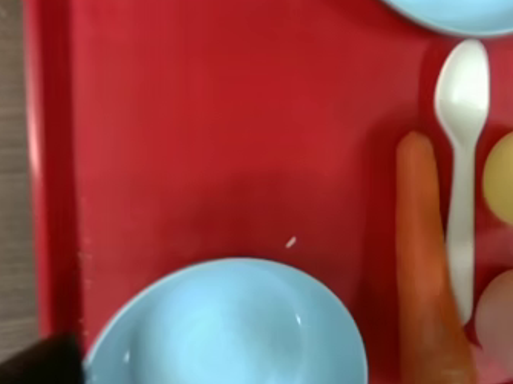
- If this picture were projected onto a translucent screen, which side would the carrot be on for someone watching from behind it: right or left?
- left
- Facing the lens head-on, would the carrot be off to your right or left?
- left
